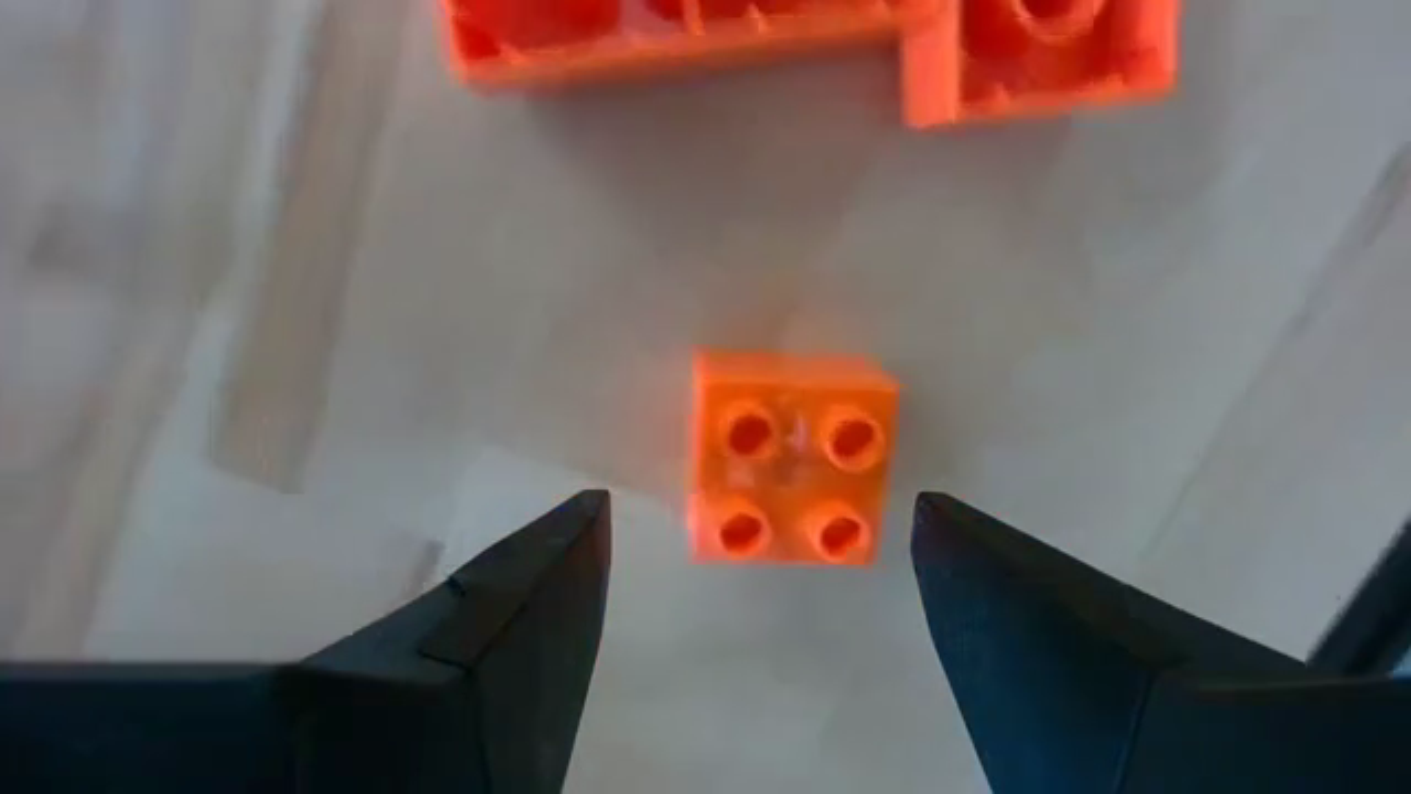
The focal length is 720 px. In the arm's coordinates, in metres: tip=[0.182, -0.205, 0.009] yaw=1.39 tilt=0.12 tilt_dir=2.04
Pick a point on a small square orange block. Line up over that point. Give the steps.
Small square orange block: at (794, 462)
Where the gripper would land: (763, 495)
Gap right in the image ≈ 0.005 m
Gap up in the image ≈ 0.006 m
Image right, in the arm's axes = (cos(yaw), sin(yaw)) = (cos(1.39), sin(1.39)) = (0.180, 0.984)
Image up, in the arm's axes = (-sin(yaw), cos(yaw)) = (-0.984, 0.180)
Move = gap right × image right + gap up × image up = 0.005 × (0.180, 0.984) + 0.006 × (-0.984, 0.180) = (-0.005, 0.006) m
Goal = tip + move = (0.182, -0.205) + (-0.005, 0.006) = (0.177, -0.199) m
Length of the move = √((-0.005)² + 0.006²) = 0.008 m
Lined up already (within 0.02 m)? 0.008 < 0.02, so yes
